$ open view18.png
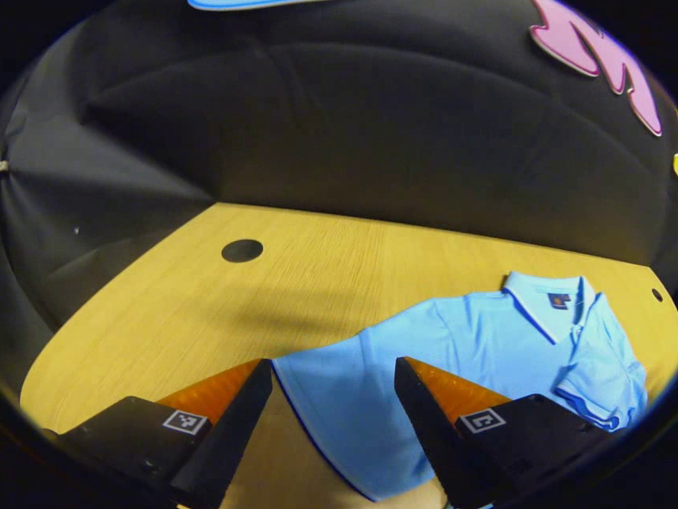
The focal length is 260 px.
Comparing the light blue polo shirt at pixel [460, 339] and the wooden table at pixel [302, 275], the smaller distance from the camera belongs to the light blue polo shirt.
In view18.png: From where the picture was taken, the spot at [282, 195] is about 13 inches away.
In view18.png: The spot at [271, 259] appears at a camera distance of 11 inches.
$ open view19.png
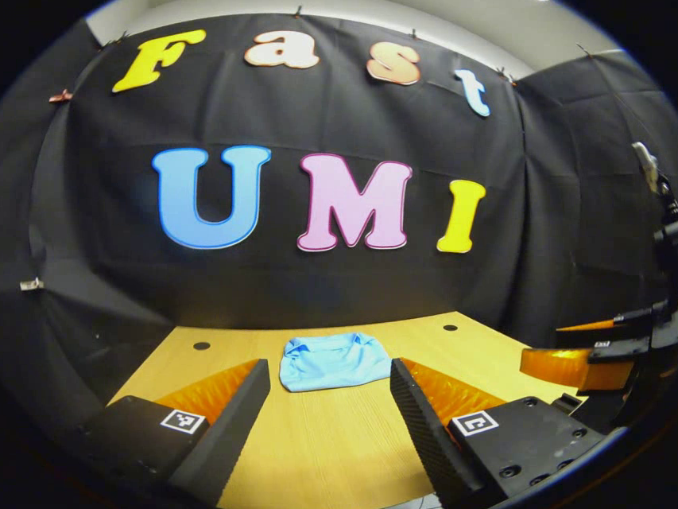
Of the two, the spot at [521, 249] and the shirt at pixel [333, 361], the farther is the spot at [521, 249].
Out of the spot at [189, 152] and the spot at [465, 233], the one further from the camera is the spot at [465, 233].
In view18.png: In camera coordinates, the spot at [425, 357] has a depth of 7 inches.
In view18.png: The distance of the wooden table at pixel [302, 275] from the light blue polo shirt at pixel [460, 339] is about 7 inches.
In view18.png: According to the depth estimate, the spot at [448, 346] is 7 inches from the camera.
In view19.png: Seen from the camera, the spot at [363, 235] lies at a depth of 30 inches.
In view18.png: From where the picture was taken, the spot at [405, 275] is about 10 inches away.
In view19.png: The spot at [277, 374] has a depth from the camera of 22 inches.
